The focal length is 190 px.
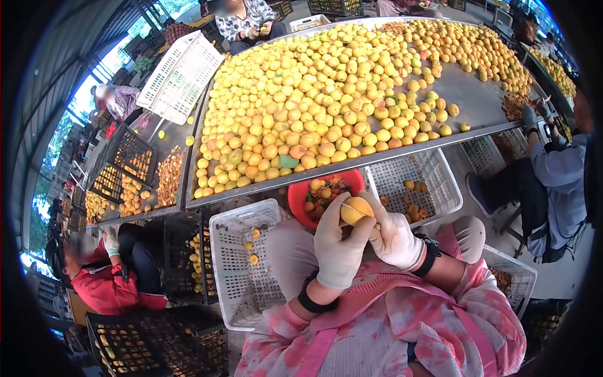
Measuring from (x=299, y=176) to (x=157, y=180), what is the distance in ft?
2.696

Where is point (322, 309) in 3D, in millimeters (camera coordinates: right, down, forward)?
(27, 213, 262)

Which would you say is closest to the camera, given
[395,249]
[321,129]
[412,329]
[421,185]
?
[412,329]

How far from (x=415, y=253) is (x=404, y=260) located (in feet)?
0.081

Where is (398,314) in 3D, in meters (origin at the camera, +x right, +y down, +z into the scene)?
(0.137, 0.200, 0.209)

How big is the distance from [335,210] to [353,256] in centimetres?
7.2

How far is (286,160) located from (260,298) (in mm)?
724

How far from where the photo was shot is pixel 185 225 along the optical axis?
0.946 metres

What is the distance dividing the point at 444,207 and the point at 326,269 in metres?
0.736

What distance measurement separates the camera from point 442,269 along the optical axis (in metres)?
0.253

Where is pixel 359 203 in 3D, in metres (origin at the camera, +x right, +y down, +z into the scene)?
(0.075, 0.033, 0.260)

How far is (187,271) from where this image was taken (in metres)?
0.930

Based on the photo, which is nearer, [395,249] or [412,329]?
[412,329]

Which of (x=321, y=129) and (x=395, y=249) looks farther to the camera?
(x=321, y=129)

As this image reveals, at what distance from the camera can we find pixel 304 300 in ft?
0.855

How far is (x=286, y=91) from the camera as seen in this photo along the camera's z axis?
66.3 cm

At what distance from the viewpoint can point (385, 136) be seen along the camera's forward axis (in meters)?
0.571

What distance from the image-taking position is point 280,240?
18.18 inches

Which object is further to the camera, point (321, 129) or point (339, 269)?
point (321, 129)

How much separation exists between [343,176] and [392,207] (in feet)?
0.966

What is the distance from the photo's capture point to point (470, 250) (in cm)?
35.4

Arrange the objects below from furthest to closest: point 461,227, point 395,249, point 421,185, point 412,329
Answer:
1. point 421,185
2. point 461,227
3. point 395,249
4. point 412,329

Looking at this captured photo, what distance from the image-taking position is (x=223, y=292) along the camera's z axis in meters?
0.657
